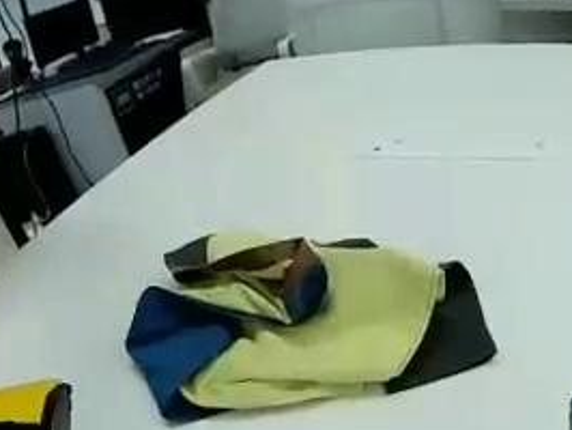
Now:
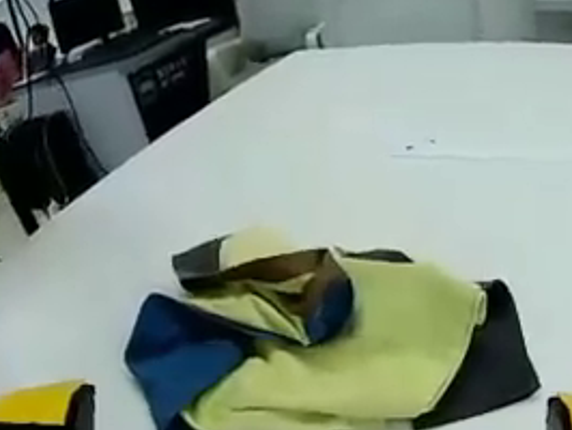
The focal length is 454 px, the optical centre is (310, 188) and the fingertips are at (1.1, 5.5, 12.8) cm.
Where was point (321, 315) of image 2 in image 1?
[300, 296]
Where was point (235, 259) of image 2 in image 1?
[221, 252]
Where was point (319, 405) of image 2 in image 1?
[301, 374]
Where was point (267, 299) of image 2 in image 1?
[252, 286]
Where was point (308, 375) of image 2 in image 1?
[291, 350]
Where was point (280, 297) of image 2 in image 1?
[263, 283]
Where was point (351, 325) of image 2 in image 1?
[326, 305]
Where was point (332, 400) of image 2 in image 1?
[313, 370]
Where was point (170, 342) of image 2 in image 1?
[167, 329]
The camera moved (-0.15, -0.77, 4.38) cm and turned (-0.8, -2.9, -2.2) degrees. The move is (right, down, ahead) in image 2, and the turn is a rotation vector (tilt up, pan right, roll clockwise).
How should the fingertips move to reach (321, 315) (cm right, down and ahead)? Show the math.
Match in image 1: (300, 296)
Lens distortion: small
Without the rotation = (300, 296) rotated by (0.8, 2.9, 2.2) degrees = (319, 289)
Parallax in y = 289 − 315 = -26 px
Pixels from centre = 289 − 188 = 101 px
Depth = (focal length × move down − pixels from centre × move ahead) / parallax = (454 × (-0.77) − 101 × 4.38) / (-26) = (-349.58 − 442.38) / (-26) = -791.96 / (-26) = 30.5 cm
Right of the camera ≈ 0.8 cm
Down from the camera ≈ 8.8 cm
From the fingertips = (right, down, depth) − fingertips = (0.8, 8.8, 30.5) − (1.1, 5.5, 12.8) = (-0.3, 3.3, 17.7) cm
Between the fingers? no
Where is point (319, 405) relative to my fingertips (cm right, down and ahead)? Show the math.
Match in image 1: (301, 374)
Lens distortion: too large to triangulate
Depth by eye ≈ 26.2 cm
Right of the camera ≈ 0.6 cm
Down from the camera ≈ 13.6 cm
From the fingertips = (right, down, depth) − fingertips = (0.6, 13.6, 26.2) − (1.1, 5.5, 12.8) = (-0.5, 8.1, 13.4) cm
Between the fingers? no
